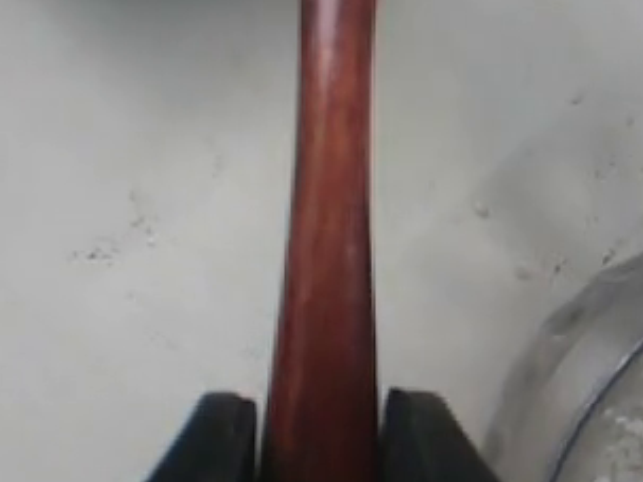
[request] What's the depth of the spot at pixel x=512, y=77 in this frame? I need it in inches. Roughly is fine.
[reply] 10
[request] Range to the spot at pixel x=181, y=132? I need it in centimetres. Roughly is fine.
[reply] 23
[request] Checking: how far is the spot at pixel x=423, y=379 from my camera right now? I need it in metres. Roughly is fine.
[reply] 0.26
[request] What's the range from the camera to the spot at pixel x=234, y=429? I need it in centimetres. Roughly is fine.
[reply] 10
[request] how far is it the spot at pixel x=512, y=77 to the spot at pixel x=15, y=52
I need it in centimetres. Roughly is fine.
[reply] 11
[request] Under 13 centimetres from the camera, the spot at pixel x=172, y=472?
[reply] Yes.
